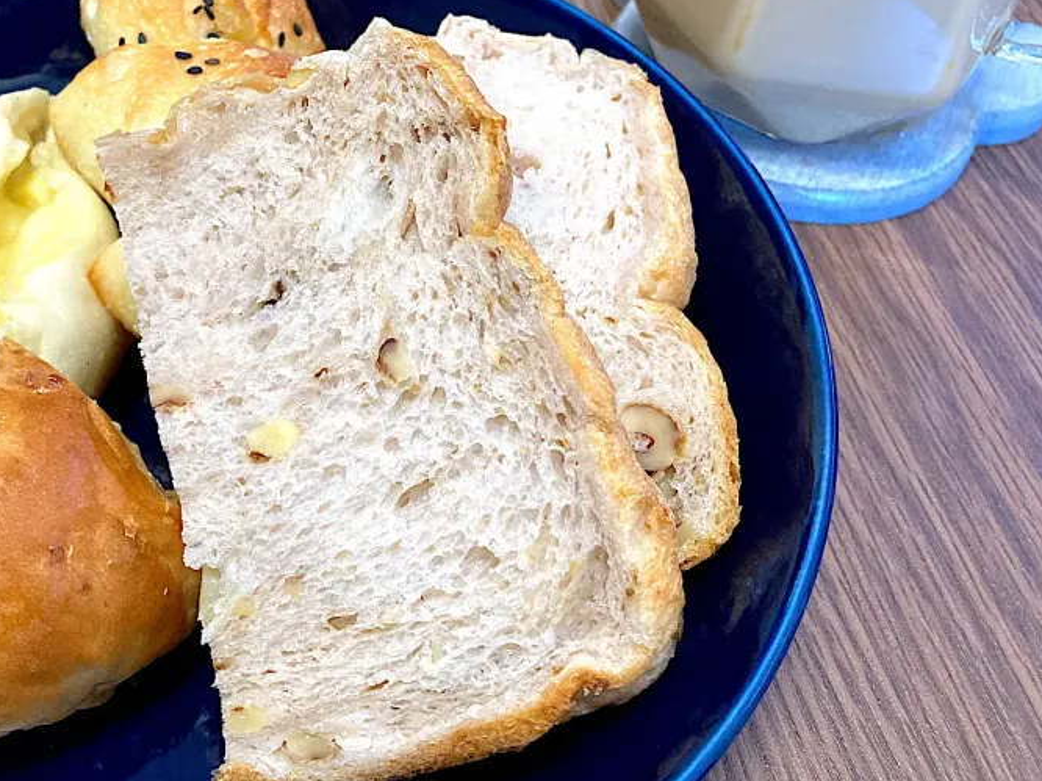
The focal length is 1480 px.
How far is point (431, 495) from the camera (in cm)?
30.1
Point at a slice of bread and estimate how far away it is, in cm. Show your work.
Pixel: (380, 429)
Edge pixels: (280, 85), (474, 755)
Span in the image = √((474 − 280)² + (755 − 85)²) = 698 px
Physical span ≈ 14.3 cm
Distance from the camera = focal length × physical span ÷ span in the image = 1480 × 14.3 ÷ 698 = 30.3 cm
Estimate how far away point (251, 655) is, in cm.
29.5
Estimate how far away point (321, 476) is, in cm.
30.8
